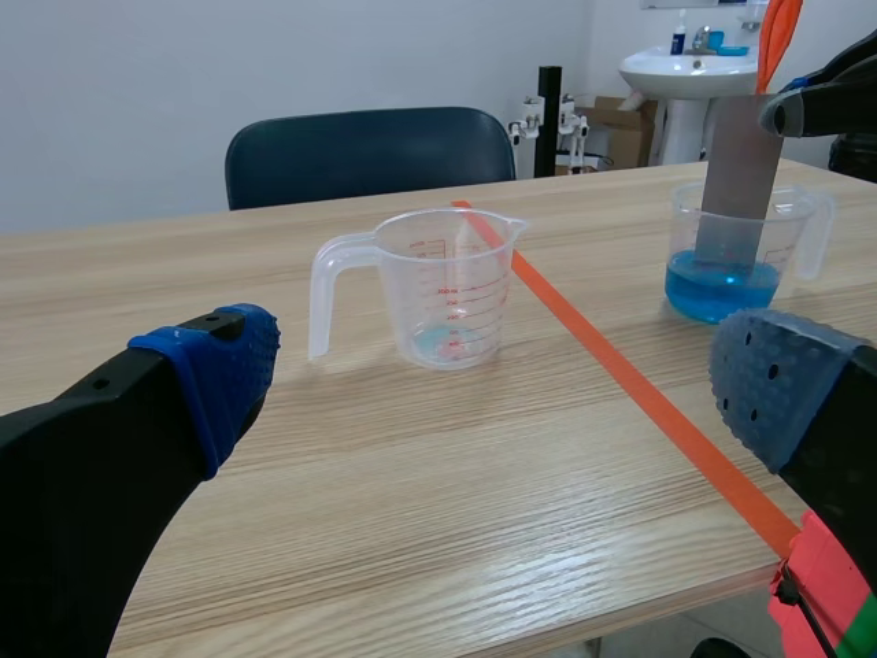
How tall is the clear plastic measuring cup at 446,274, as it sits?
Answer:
8.7cm.
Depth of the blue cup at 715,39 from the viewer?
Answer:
248.8cm.
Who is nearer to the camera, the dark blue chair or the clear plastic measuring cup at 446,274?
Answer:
The clear plastic measuring cup.
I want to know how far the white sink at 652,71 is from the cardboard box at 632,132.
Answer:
35.4cm.
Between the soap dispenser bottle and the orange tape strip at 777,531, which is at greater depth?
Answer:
The soap dispenser bottle.
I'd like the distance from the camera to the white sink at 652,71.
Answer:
225.0cm.
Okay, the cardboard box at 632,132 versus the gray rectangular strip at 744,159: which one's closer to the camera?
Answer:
The gray rectangular strip.
